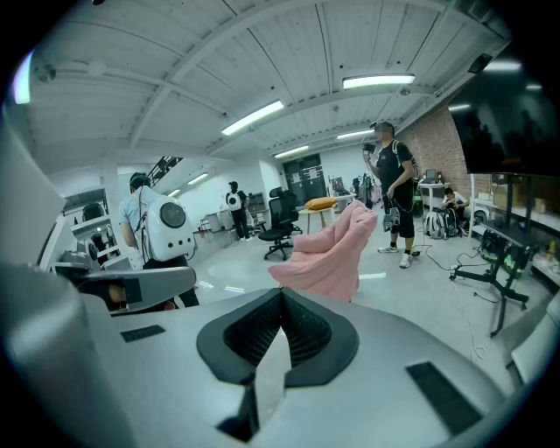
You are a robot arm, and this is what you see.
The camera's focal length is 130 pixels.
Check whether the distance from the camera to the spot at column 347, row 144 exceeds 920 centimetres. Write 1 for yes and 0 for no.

0

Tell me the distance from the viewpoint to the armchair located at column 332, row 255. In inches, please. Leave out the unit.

25.3

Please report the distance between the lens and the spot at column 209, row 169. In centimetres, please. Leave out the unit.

473.3

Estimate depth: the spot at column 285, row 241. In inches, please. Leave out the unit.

110.0

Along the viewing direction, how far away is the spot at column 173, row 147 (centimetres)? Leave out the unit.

236.1

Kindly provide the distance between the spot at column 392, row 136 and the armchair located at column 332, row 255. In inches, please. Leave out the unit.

61.8

